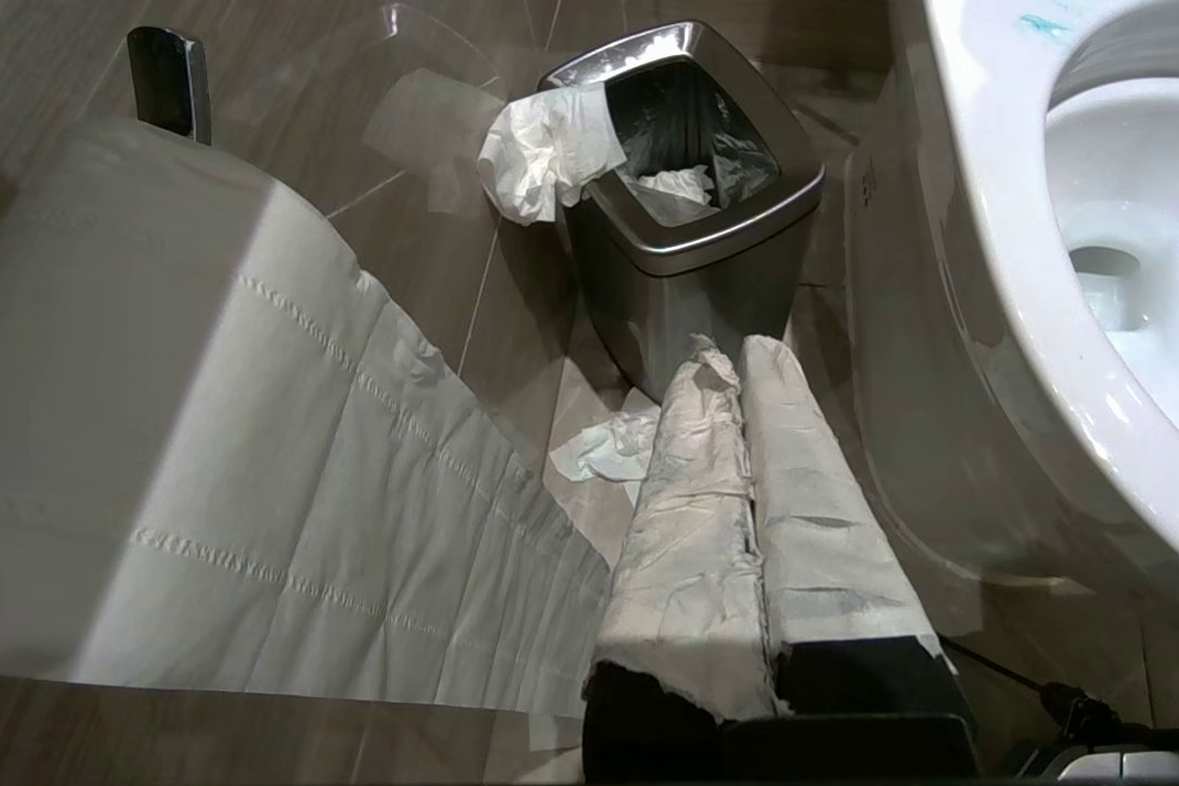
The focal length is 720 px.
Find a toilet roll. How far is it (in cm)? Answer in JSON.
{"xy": [261, 521], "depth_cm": 15.1}
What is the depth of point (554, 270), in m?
0.739
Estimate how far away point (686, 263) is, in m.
0.535
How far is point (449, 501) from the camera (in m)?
0.246
